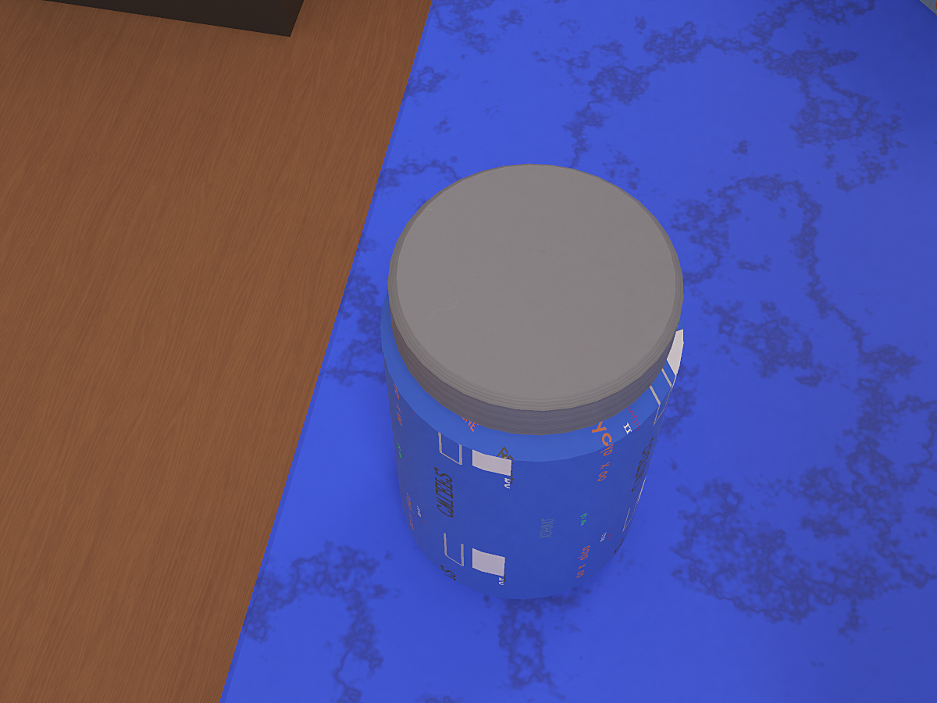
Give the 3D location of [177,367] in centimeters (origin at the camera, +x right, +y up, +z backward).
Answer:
(-35.3, -1.9, -146.2)

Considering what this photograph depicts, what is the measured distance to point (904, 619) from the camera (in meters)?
0.333

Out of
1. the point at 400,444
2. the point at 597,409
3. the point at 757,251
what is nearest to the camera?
the point at 597,409

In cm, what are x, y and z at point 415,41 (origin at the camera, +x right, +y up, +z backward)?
(-7.7, 44.6, -173.3)

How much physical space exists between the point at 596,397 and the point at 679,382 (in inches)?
5.38

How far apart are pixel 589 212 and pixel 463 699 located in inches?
5.52

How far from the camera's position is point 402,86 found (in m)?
1.690

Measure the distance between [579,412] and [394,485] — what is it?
12.3cm

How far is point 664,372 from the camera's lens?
0.261m

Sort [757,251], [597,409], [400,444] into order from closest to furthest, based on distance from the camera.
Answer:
[597,409], [400,444], [757,251]

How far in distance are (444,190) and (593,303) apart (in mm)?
43

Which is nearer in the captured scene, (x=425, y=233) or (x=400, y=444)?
(x=425, y=233)

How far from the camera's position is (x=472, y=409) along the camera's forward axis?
0.245 m

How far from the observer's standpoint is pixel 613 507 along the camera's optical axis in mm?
293

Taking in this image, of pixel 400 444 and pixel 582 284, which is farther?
pixel 400 444

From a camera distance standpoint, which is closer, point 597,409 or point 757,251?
point 597,409

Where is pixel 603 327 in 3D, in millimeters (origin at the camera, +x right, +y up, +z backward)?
(28, 5, -246)

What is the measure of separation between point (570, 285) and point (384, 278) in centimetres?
14.7

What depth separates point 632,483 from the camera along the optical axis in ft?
0.956

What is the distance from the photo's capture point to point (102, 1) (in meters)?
1.747

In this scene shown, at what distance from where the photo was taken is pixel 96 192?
1597 millimetres

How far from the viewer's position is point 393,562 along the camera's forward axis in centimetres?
34.2

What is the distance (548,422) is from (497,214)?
4.8 cm
